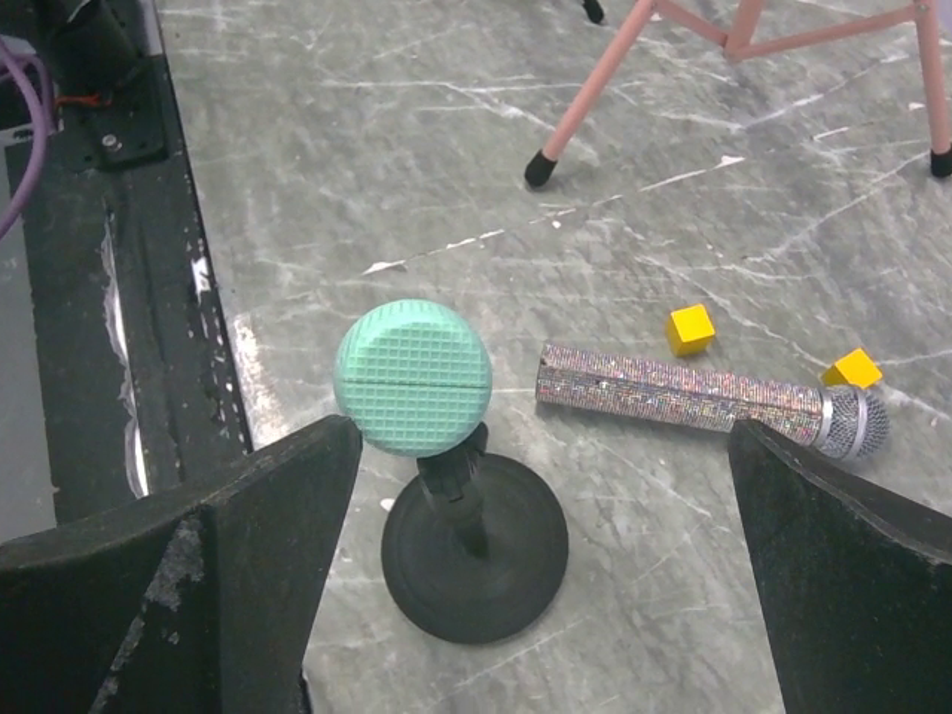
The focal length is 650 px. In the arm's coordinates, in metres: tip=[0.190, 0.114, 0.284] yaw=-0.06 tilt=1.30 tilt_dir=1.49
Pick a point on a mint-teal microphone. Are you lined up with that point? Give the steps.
Mint-teal microphone: at (461, 565)
Going straight down, the gripper lands at: (530, 566)
Gap right in the picture ~ -0.042 m
Gap up in the picture ~ 0.000 m
Picture right, in the arm's axes = (cos(yaw), sin(yaw)) = (cos(-0.06), sin(-0.06)) = (0.998, -0.060)
Picture up, in the arm's axes = (-sin(yaw), cos(yaw)) = (0.060, 0.998)
Move = gap right * picture right + gap up * picture up = -0.042 * (0.998, -0.060) + 0.000 * (0.060, 0.998) = (-0.042, 0.003) m
New position = tip + move = (0.190, 0.114) + (-0.042, 0.003) = (0.148, 0.117) m
Distance to move = sqrt((-0.042)**2 + 0.003**2) = 0.042 m
Lined up (within 0.02 m)? 0.042 >= 0.02, so no
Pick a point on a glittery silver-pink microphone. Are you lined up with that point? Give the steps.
Glittery silver-pink microphone: at (833, 420)
Going straight down, the gripper lands at: (530, 566)
Gap right in the picture ~ 0.190 m
Gap up in the picture ~ 0.088 m
Picture right, in the arm's axes = (cos(yaw), sin(yaw)) = (cos(-0.06), sin(-0.06)) = (0.998, -0.060)
Picture up, in the arm's axes = (-sin(yaw), cos(yaw)) = (0.060, 0.998)
Move = gap right * picture right + gap up * picture up = 0.190 * (0.998, -0.060) + 0.088 * (0.060, 0.998) = (0.195, 0.076) m
New position = tip + move = (0.190, 0.114) + (0.195, 0.076) = (0.385, 0.190) m
Distance to move = sqrt(0.195**2 + 0.076**2) = 0.209 m
Lined up (within 0.02 m)? 0.209 >= 0.02, so no
